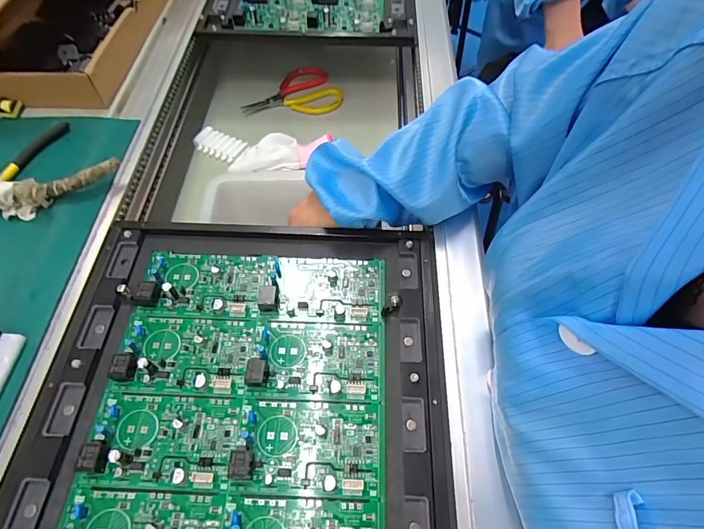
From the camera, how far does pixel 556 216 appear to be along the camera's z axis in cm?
25.4

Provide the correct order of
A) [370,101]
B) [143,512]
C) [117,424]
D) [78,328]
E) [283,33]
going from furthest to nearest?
[370,101] > [283,33] > [78,328] > [117,424] > [143,512]

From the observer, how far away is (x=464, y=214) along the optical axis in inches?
16.54

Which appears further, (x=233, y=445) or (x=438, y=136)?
(x=438, y=136)

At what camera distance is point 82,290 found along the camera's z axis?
1.251 feet

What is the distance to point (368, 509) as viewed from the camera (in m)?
0.294

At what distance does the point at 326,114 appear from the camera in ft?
2.207

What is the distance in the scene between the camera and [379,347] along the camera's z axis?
362 mm

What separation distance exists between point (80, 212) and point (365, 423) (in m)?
0.346

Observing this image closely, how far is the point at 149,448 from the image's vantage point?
0.315m

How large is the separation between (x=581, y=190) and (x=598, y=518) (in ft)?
0.554

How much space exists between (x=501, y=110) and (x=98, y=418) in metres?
0.418

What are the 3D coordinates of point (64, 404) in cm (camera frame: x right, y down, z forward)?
(-22.8, 11.1, 32.6)

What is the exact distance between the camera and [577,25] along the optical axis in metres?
0.697

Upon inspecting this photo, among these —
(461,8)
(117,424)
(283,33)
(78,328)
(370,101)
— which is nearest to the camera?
(117,424)

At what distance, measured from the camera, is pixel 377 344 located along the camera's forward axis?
14.31 inches

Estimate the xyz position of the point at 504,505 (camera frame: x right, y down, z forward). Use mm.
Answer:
(106, 168, 284)

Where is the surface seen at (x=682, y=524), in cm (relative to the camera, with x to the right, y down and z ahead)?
(13.0, 10.2, 16.0)

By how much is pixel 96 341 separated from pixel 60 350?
0.095 feet

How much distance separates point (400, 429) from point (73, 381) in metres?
0.266

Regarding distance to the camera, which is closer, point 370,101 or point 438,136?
point 438,136

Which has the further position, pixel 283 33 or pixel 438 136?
pixel 283 33

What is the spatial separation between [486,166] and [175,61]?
43.5 cm
